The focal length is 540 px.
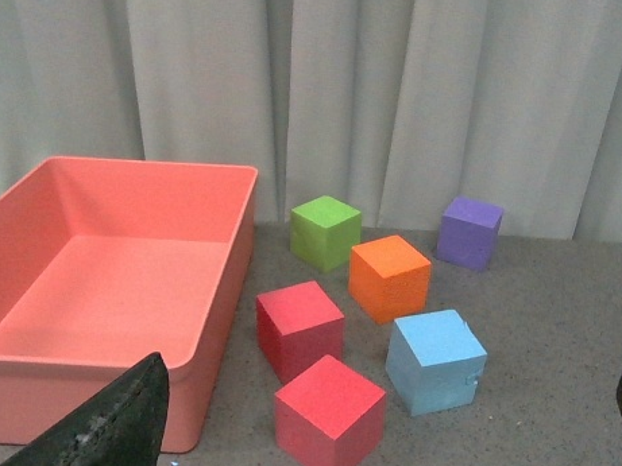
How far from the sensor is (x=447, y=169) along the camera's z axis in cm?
68.0

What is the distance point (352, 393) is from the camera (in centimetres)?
38.5

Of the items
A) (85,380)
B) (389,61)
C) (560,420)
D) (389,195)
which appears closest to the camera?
(85,380)

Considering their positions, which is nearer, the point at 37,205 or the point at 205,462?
the point at 205,462

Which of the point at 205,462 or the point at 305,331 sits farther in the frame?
the point at 305,331

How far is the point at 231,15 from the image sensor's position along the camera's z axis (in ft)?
2.013

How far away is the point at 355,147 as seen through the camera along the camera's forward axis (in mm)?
696

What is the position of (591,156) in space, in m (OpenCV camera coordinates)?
(0.348, -0.095, 0.657)

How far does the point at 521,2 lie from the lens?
589 millimetres

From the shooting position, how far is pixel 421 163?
2.217 feet

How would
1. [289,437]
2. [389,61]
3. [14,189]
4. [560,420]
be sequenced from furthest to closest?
[389,61] → [14,189] → [560,420] → [289,437]

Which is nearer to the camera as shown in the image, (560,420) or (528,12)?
(560,420)

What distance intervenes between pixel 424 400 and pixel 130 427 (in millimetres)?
385

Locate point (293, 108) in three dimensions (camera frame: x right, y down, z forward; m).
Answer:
(-0.020, -0.145, 0.644)

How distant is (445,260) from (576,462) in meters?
0.304

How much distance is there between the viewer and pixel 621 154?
0.665 metres

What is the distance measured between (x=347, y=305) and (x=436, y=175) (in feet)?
0.722

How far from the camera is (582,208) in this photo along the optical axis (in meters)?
0.711

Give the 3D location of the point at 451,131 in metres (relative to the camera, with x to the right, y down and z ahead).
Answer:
(0.169, -0.122, 0.651)

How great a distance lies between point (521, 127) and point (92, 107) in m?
0.522

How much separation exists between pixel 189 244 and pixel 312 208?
0.533 ft

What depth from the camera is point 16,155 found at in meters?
0.742

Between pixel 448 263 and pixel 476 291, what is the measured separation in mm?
65
